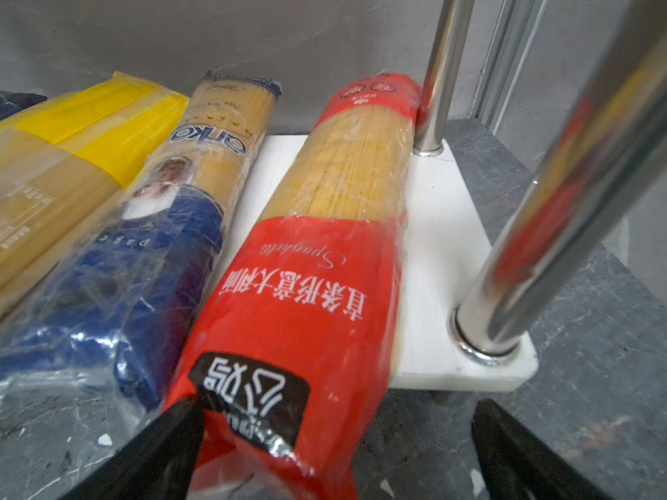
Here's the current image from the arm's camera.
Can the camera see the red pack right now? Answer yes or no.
Yes.
